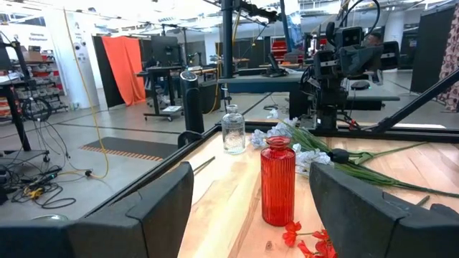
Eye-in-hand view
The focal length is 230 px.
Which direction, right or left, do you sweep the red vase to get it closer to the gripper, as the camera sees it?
Left

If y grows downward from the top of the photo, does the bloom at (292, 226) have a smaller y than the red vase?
No

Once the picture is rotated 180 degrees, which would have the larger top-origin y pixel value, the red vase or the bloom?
The red vase

